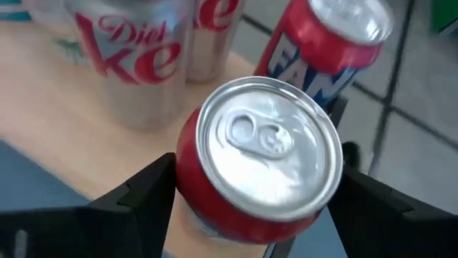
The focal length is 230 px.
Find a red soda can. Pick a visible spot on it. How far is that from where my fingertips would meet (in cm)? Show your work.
Where the fingertips would meet: at (254, 170), depth ≈ 10.9 cm
Red soda can: at (259, 170), depth ≈ 7.6 cm
Ahead = object depth - fingertip depth = 7.6 - 10.9 = -3.3 cm
Right of the fingertips ≈ -0.2 cm
Down from the fingertips ≈ -0.5 cm
Total distance = √(ahead² + right² + down²) = √((-3.3)² + (-0.2)² + (-0.5)²) = 3.3 cm
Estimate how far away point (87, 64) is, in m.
0.207
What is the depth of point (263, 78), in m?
0.089
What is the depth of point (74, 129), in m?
0.189
